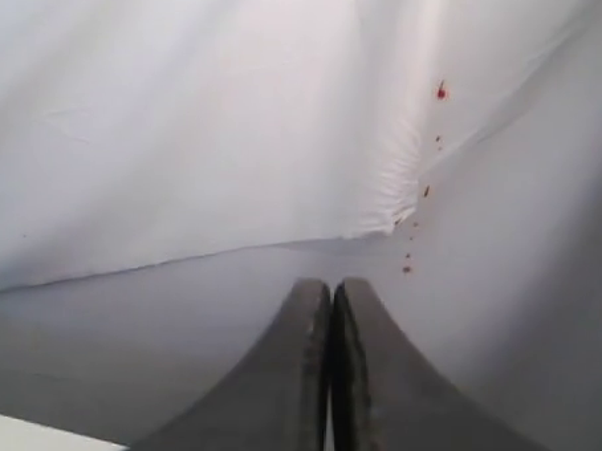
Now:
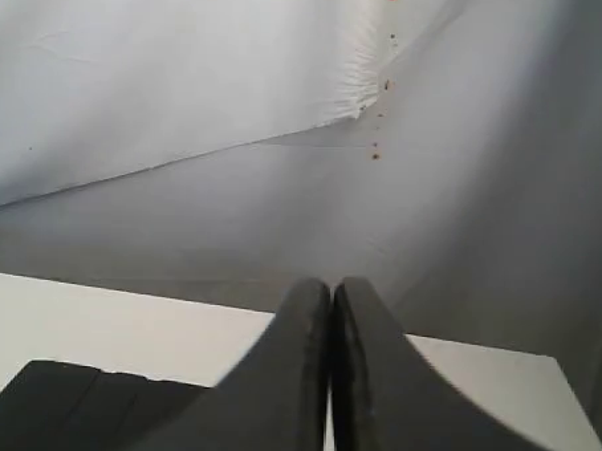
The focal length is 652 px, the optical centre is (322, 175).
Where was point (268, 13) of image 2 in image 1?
[297, 108]
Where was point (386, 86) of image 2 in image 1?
[425, 193]
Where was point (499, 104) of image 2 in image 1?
[554, 223]
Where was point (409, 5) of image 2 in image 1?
[459, 105]
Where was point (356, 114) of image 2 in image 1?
[389, 229]
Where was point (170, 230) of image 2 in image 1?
[172, 332]
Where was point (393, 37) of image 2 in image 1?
[438, 140]
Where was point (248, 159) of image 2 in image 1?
[264, 263]
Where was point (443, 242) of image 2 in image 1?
[480, 371]
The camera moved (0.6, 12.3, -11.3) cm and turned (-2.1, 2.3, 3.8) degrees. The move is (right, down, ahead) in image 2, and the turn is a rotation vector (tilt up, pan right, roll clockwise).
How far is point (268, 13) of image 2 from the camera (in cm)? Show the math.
Match in image 1: (297, 108)
Lens distortion: small
With the camera's turn undone = (297, 108) rotated by (2.1, -2.3, -3.8) degrees = (265, 86)
Parallax in y = 86 - 13 = 73 px
Pixels from centre = 86 - 175 = -89 px
Depth = (focal length * move down - pixels from centre * move ahead) / parallax = (652 * 12.3 - (-89) * (-11.3)) / 73 = (8019.6 - 1005.7) / 73 = 7013.9 / 73 = 96.1 cm
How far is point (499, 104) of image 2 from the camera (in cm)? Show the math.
Match in image 1: (554, 223)
Lens distortion: small
With the camera's turn undone = (554, 223) rotated by (2.1, -2.3, -3.8) degrees = (526, 184)
Parallax in y = 184 - 104 = 80 px
Pixels from centre = 184 - 175 = 9 px
Depth = (focal length * move down - pixels from centre * move ahead) / parallax = (652 * 12.3 - 9 * (-11.3)) / 80 = (8019.6 - (-101.7)) / 80 = 8121.3 / 80 = 101.5 cm
